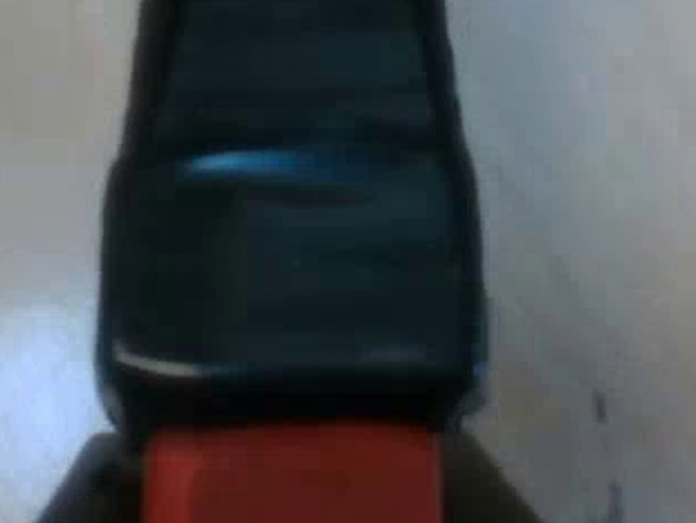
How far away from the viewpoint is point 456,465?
0.10 meters

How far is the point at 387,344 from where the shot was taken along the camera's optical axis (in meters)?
0.09

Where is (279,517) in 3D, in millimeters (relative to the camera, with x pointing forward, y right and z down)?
(90, -5, 17)

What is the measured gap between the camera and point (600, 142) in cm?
19.9

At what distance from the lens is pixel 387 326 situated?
0.09 m

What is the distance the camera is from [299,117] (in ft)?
0.32

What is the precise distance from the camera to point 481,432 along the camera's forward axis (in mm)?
189

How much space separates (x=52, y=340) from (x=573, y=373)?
7.2cm

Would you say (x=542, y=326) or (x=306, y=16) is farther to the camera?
(x=542, y=326)

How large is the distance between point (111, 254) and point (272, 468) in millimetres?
19

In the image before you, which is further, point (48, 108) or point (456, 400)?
point (48, 108)

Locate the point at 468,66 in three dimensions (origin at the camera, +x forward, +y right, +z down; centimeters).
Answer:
(19.8, 1.7, -2.8)

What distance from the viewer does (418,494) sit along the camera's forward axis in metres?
0.09

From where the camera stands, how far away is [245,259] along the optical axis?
0.309 ft

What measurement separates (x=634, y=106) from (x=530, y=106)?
0.59 inches

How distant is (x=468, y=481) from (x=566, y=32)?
0.12 m

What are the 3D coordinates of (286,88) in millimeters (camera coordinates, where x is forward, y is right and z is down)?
(99, -4, -12)

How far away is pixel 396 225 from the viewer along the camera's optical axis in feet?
0.32

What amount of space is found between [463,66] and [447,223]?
0.10 m

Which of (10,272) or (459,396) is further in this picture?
(10,272)

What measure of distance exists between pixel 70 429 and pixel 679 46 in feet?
0.34
